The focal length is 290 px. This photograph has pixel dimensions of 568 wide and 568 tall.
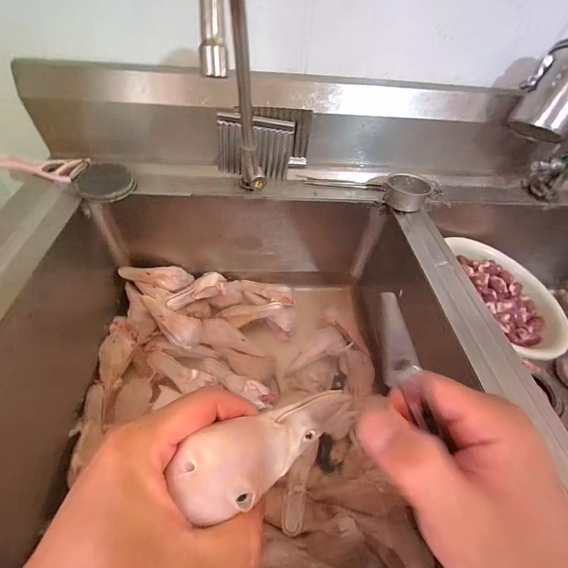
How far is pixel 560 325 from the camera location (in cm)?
48.6

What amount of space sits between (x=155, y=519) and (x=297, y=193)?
0.487 metres

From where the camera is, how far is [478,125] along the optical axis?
496mm

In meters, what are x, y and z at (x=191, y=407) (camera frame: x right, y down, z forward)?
(-0.050, 0.067, 0.156)

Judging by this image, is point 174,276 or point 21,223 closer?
point 21,223

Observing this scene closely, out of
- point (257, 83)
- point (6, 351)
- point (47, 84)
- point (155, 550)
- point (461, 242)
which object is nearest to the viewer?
point (155, 550)

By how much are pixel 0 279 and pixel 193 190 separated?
0.279 metres

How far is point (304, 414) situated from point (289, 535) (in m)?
0.285

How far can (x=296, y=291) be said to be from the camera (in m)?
0.622

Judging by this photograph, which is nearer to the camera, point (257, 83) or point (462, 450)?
point (462, 450)

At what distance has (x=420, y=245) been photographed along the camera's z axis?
0.427 metres

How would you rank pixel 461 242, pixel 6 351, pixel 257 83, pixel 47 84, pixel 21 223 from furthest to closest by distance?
pixel 461 242 > pixel 257 83 > pixel 47 84 > pixel 21 223 > pixel 6 351

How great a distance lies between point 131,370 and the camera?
0.487 meters

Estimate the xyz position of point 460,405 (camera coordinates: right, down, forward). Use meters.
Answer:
(0.091, 0.063, 0.147)

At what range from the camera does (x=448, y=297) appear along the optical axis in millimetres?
368

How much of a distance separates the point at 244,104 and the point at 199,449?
15.91 inches

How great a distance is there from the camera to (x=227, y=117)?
454 mm

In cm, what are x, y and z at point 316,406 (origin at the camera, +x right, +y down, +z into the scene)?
(2.1, 8.1, 18.9)

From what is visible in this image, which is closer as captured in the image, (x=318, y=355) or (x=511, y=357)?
(x=511, y=357)

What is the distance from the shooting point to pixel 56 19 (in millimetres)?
473

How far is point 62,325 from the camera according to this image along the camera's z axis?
1.335 feet

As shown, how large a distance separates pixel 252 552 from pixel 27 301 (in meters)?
0.369

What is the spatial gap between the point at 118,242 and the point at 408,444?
55.4cm
